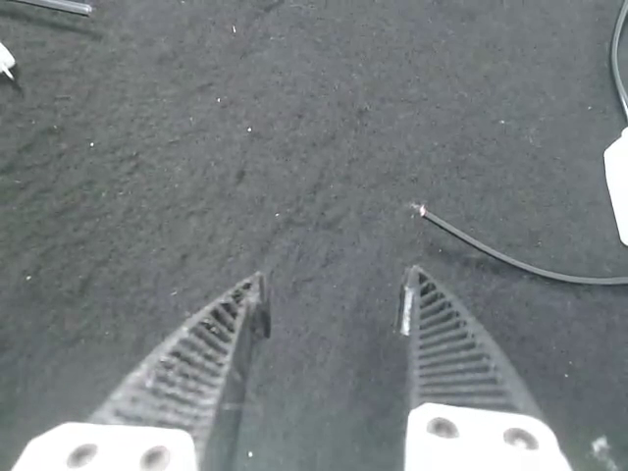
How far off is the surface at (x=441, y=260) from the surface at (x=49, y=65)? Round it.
Roughly 21 cm.

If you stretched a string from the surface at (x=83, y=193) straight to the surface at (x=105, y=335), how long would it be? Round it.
Roughly 6 cm.

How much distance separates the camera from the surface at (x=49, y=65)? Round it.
Roughly 22 cm.

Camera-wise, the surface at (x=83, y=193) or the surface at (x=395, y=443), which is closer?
The surface at (x=395, y=443).

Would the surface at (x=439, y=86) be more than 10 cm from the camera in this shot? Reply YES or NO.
YES.

